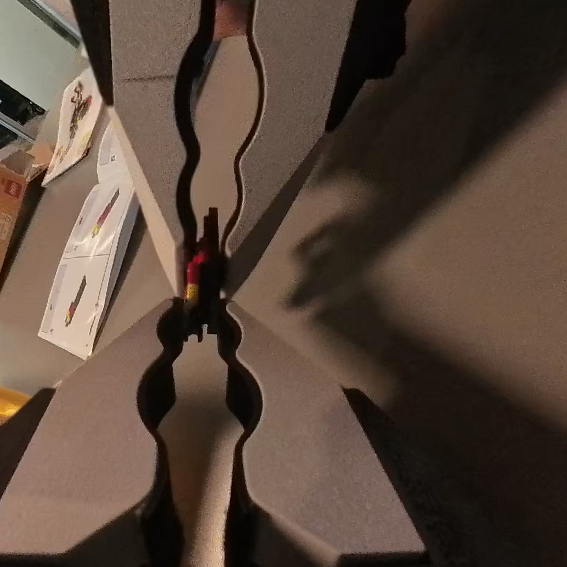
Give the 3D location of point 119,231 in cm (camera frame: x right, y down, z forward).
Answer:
(-10.4, -3.1, 26.8)

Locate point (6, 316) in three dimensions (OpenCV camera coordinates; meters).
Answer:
(-0.274, 0.032, 0.393)

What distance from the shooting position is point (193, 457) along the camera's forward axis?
163 mm

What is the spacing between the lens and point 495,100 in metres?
0.155

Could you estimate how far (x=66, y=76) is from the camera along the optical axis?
3819 millimetres

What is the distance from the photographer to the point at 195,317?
0.442 ft

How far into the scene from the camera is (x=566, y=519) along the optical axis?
3.76 inches

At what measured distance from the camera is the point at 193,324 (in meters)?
0.134

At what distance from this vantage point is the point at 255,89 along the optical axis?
0.255 metres

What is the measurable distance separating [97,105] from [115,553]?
474 mm

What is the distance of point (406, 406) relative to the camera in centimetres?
12.6

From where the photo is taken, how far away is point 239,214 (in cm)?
14.0

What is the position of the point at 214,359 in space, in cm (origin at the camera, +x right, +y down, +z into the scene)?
(-3.1, 3.3, 18.1)

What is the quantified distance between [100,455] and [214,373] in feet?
0.350

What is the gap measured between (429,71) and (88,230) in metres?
0.236
